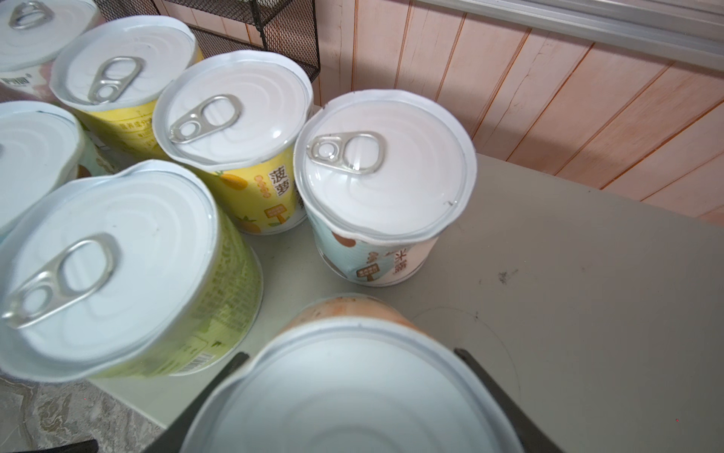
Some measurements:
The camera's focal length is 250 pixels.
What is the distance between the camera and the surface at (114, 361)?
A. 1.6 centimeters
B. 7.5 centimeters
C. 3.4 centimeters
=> B. 7.5 centimeters
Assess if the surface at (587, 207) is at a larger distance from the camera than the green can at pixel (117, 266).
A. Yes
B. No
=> A. Yes
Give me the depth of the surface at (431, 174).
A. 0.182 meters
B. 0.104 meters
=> B. 0.104 meters
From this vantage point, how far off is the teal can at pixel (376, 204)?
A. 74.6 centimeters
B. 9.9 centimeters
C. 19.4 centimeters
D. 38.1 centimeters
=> B. 9.9 centimeters
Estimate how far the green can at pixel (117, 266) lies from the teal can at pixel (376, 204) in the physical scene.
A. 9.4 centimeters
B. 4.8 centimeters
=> A. 9.4 centimeters
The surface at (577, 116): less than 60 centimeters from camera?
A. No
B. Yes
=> B. Yes
